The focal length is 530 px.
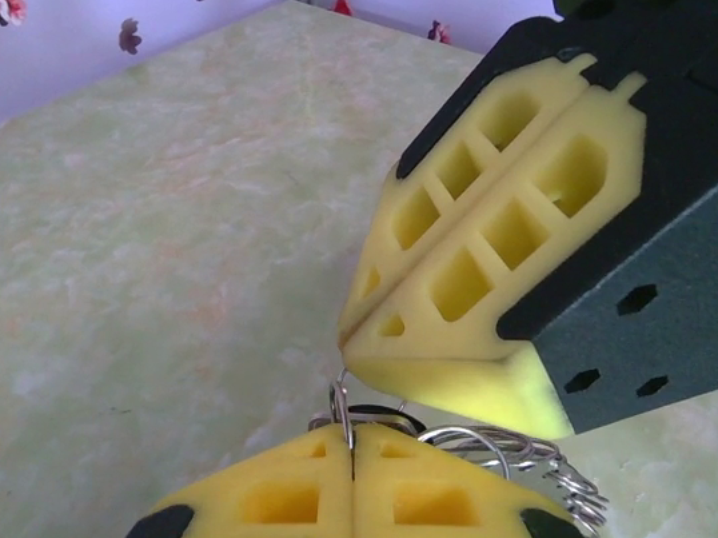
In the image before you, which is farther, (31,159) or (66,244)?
(31,159)

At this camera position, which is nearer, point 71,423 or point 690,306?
point 690,306

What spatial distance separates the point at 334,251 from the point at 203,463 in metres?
0.185

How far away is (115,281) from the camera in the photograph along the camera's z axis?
382mm

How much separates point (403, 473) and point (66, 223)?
434 millimetres

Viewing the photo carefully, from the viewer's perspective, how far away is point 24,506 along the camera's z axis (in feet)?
0.887

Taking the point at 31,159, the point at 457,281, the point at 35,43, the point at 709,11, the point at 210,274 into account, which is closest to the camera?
the point at 709,11

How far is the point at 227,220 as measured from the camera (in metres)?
0.433

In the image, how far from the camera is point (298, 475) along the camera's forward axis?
73 mm

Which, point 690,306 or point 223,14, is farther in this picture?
point 223,14

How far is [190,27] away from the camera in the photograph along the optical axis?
2.293ft

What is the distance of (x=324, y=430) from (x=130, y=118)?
1.780 ft

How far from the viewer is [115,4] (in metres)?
0.600

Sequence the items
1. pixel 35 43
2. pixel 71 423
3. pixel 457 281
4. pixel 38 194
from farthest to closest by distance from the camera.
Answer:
pixel 35 43 > pixel 38 194 > pixel 71 423 > pixel 457 281

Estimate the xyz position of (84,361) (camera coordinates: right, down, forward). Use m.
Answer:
(-0.176, 0.059, 0.333)

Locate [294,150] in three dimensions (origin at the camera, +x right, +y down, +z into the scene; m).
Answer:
(-0.064, -0.117, 0.511)

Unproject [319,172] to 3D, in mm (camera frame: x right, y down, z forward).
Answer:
(-37, -89, 486)

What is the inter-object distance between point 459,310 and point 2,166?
527 millimetres

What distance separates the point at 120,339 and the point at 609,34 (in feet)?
1.118

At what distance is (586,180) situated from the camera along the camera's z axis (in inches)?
3.16

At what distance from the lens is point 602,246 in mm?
67

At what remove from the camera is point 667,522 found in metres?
0.280

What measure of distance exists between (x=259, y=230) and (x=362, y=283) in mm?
338
